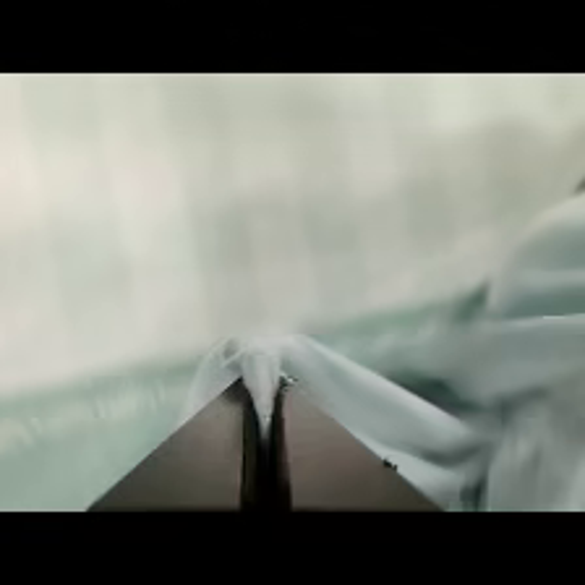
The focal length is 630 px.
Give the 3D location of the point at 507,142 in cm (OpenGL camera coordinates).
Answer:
(18.1, 12.3, -48.1)

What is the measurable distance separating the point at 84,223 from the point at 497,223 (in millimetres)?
299

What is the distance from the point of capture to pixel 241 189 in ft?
1.290

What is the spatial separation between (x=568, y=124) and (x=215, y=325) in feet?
1.119

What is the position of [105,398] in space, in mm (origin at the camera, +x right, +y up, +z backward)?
(-94, -54, -353)

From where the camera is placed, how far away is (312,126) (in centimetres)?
41.4

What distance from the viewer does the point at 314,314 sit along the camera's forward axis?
1.331 feet

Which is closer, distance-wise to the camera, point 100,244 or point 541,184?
point 100,244

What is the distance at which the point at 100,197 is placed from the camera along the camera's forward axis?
0.359 meters

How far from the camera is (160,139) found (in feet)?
1.226

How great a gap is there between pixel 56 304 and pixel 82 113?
0.109 metres

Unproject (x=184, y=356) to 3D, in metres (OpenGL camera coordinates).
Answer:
(-0.052, -0.032, -0.371)

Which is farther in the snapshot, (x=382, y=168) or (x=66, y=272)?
(x=382, y=168)

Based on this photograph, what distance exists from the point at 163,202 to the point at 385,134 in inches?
6.59

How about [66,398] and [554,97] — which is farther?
[554,97]

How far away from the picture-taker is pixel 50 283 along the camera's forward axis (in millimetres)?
347

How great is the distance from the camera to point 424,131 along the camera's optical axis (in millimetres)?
451

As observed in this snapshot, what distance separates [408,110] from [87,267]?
25.0cm

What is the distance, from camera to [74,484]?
342mm

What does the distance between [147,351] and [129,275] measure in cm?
4.5

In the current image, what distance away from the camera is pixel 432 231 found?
448 millimetres
